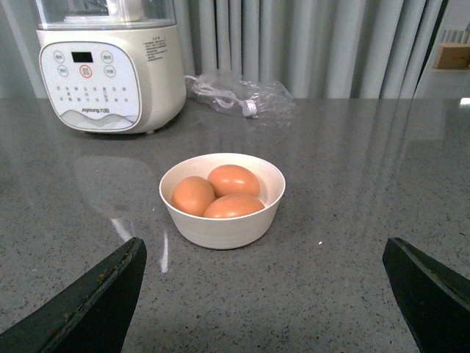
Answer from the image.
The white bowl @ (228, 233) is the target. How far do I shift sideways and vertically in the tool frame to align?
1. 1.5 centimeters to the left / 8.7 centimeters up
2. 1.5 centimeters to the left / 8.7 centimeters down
2
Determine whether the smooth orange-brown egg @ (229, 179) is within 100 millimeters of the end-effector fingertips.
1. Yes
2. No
2
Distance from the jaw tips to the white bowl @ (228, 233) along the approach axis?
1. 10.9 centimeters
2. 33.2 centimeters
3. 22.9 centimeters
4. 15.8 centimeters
1
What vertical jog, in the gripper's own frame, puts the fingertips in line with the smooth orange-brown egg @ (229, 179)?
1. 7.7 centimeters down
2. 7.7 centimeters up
1
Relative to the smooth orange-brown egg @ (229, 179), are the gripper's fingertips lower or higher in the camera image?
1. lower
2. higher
1
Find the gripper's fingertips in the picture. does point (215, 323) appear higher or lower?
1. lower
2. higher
1
